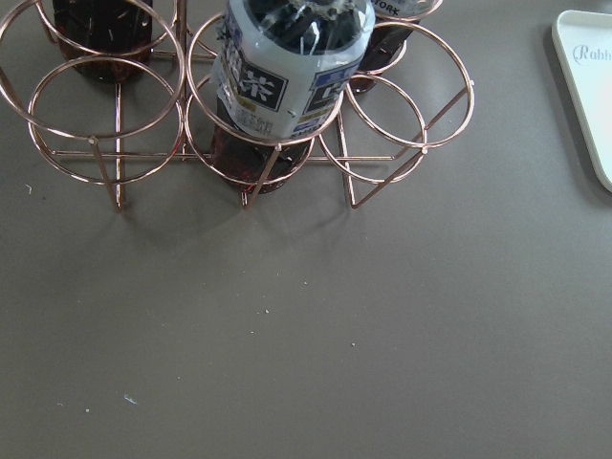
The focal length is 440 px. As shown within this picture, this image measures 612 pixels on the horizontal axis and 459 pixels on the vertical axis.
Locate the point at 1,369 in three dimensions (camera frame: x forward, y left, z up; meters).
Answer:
(0.270, 0.186, -0.084)

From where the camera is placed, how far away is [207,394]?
298mm

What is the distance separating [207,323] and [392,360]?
14.3cm

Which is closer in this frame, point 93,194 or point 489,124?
point 93,194

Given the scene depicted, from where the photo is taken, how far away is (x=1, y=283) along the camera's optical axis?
0.924ft

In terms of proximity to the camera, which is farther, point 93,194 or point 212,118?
point 93,194

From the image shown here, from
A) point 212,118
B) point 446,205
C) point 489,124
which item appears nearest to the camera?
point 212,118

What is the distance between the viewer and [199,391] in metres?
0.298

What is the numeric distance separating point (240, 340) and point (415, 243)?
16.5cm

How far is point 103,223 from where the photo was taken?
30.9 cm

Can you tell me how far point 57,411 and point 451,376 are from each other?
0.917 ft

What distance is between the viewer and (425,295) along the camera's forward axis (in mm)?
364

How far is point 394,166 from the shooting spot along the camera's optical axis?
15.31 inches

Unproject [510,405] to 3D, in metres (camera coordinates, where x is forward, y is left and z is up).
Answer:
(0.360, -0.165, -0.141)

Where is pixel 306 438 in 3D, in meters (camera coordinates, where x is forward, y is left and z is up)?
(0.309, 0.000, -0.143)

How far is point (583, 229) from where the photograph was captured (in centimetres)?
43.1

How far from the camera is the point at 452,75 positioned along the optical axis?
43.4cm

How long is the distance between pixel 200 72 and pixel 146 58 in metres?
0.044

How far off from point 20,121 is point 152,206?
10.8 cm

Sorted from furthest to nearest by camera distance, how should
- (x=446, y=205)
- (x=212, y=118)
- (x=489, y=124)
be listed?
(x=489, y=124), (x=446, y=205), (x=212, y=118)

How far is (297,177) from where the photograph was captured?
36.0 cm

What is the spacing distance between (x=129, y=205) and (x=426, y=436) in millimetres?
277

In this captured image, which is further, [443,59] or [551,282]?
[443,59]
